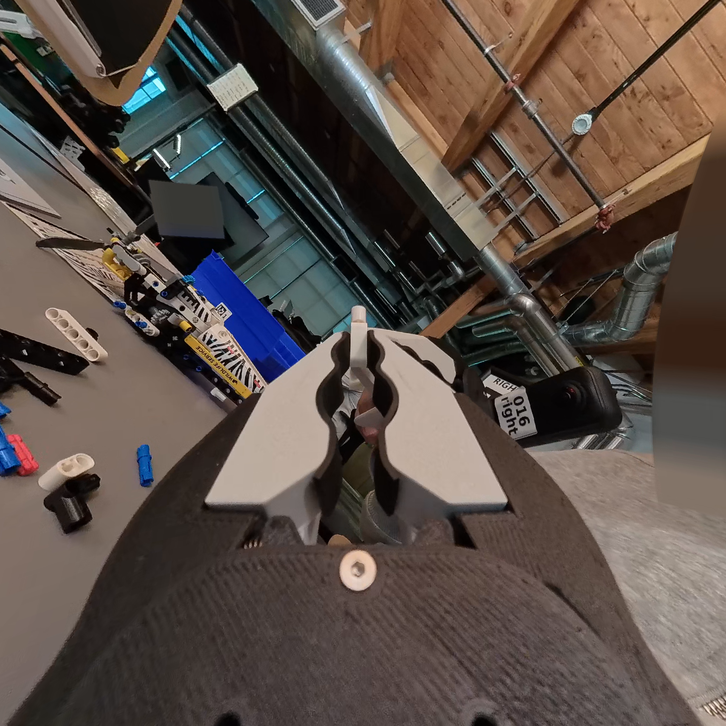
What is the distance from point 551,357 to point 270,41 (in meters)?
5.15

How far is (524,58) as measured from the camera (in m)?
2.00

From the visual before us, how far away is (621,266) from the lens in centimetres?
276.0

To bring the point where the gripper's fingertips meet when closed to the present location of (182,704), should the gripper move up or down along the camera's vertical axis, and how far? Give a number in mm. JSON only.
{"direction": "down", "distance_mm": 57}

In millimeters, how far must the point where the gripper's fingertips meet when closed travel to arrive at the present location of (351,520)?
374

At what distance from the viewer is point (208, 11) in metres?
4.45

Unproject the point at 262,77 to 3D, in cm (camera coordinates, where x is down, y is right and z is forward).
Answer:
(-436.4, -152.8, 465.3)

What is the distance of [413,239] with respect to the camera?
4.46m

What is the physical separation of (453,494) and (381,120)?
3360mm

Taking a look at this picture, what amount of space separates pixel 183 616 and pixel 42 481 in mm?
103

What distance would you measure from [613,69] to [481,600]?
3111 mm

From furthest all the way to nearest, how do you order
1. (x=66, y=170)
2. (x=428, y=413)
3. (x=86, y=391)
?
(x=66, y=170) > (x=86, y=391) > (x=428, y=413)

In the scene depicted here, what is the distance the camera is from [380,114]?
264.2 centimetres

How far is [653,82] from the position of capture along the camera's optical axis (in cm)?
186.2

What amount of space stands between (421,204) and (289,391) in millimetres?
3317

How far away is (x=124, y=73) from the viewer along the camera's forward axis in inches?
15.37

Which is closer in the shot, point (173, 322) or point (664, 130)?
point (173, 322)

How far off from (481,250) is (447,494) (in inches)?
123.00

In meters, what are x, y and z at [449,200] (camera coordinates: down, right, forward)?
(-1.473, 0.778, 2.756)

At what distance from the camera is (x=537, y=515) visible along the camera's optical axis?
6.2 cm

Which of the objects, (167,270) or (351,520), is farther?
(167,270)

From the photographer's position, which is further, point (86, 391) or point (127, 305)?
point (127, 305)

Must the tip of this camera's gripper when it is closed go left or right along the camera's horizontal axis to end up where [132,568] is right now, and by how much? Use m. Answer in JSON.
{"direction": "left", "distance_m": 0.041}

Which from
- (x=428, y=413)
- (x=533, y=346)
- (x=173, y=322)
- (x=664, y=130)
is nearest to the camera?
(x=428, y=413)

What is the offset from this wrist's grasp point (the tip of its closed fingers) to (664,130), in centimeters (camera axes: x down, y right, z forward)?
(-148.2, 194.0, 181.0)

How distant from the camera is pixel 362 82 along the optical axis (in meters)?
2.60

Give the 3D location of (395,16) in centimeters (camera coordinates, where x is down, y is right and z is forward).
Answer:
(-303.1, 28.3, 266.7)
